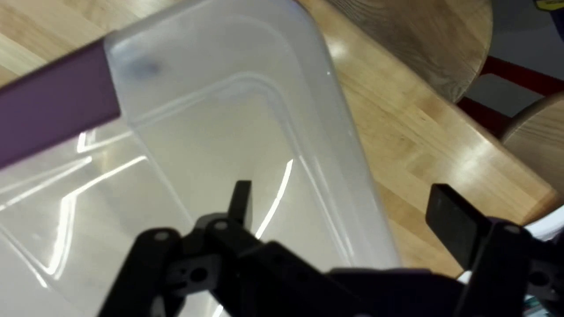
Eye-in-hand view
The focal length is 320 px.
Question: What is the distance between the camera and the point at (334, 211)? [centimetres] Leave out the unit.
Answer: 35

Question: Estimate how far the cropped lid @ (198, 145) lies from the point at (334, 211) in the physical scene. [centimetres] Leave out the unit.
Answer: 16

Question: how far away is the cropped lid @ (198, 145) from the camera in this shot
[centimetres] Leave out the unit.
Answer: 31

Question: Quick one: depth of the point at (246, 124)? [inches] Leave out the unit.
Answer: 12

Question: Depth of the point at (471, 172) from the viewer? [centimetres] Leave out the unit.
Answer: 33

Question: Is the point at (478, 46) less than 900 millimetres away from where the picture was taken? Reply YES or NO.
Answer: YES.

